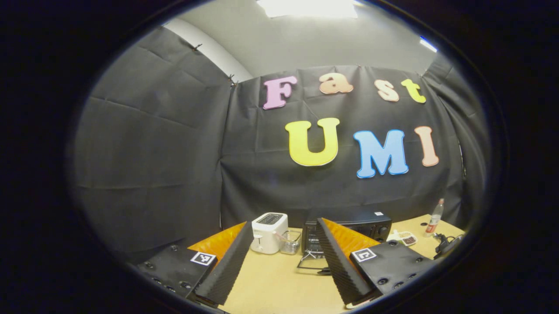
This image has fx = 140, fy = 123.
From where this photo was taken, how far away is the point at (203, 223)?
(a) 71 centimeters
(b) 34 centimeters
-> (a) 71 centimeters
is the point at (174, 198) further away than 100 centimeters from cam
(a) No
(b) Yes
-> (a) No
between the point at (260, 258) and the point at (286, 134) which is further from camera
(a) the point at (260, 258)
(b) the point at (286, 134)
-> (b) the point at (286, 134)
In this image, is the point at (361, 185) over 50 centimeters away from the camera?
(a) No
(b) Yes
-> (b) Yes
